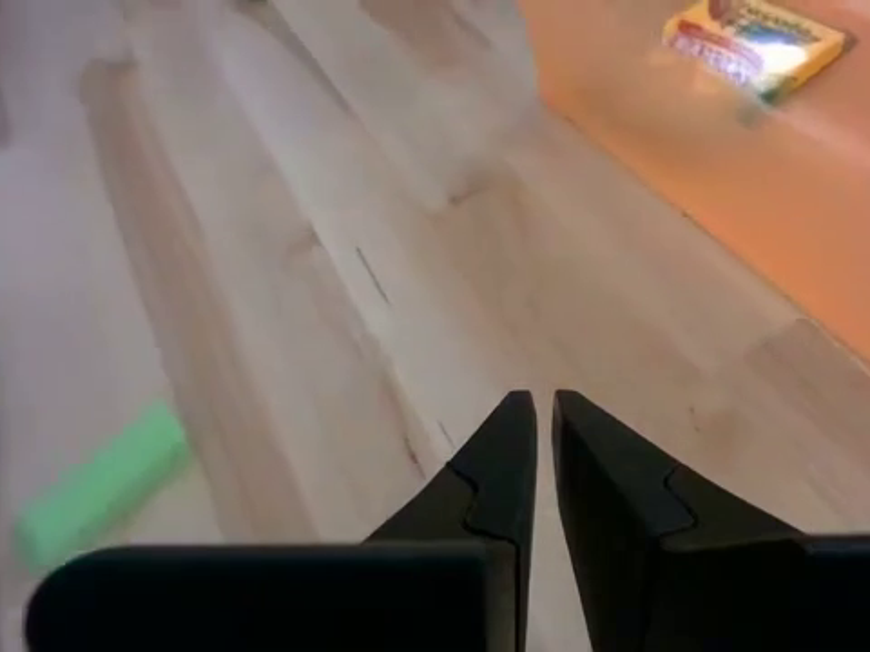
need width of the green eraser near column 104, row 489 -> 2.3 cm
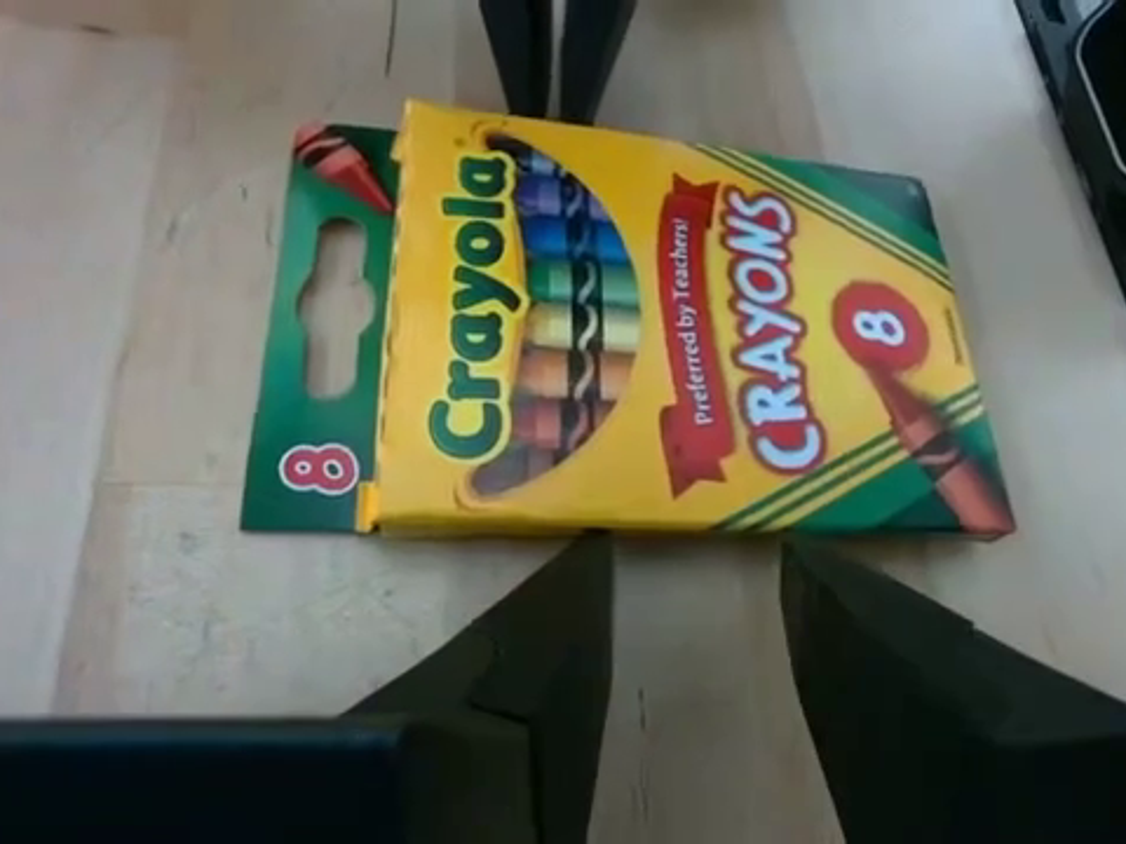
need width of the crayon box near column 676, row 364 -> 9.3 cm
